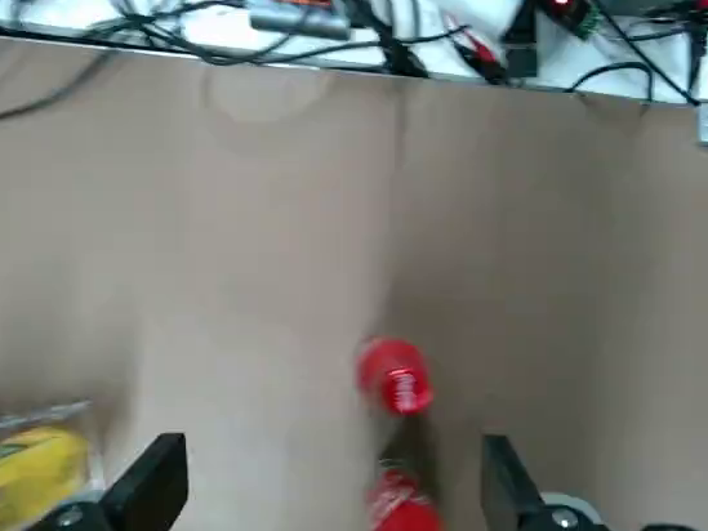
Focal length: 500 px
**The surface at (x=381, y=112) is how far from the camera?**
19.1 inches

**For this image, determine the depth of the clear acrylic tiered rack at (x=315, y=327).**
Not visible

